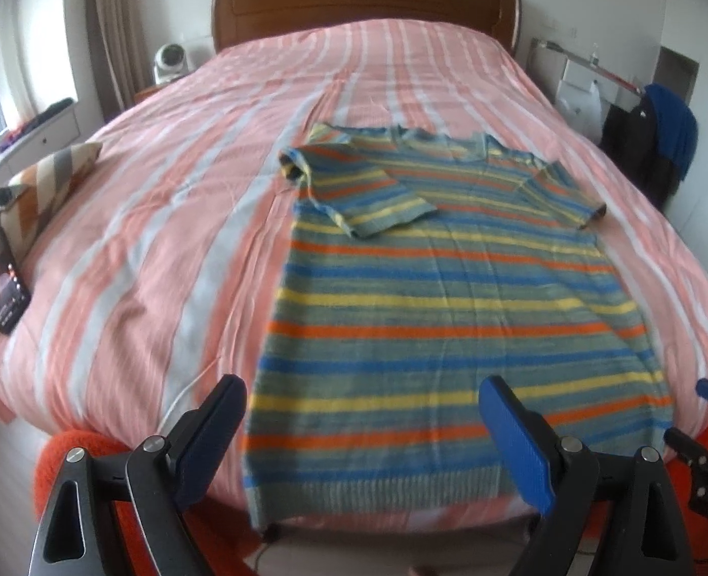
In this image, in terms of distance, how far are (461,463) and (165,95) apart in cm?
116.4

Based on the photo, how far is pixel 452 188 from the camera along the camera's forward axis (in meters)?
0.358

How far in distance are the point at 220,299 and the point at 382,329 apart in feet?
0.439

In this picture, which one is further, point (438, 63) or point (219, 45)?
point (219, 45)

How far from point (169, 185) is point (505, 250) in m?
0.425

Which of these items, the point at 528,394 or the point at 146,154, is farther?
the point at 146,154

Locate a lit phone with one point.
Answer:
(2, 282)

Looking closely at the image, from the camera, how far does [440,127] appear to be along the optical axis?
0.515 meters

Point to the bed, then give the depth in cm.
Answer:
[171,221], 31.2 cm

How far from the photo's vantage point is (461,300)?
0.245m

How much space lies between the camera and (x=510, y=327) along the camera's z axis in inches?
9.02

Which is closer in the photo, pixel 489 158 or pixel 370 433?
pixel 370 433

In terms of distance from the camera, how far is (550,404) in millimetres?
192

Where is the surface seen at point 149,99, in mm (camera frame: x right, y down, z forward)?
(-698, -641, 753)

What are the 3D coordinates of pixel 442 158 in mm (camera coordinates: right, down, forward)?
(130, -191, 421)

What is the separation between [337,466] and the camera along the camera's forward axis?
0.180 m

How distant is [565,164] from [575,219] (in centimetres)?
22.6

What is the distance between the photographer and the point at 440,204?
12.94 inches

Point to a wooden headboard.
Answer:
(364, 8)

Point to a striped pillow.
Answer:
[35, 195]

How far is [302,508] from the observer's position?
0.170 m
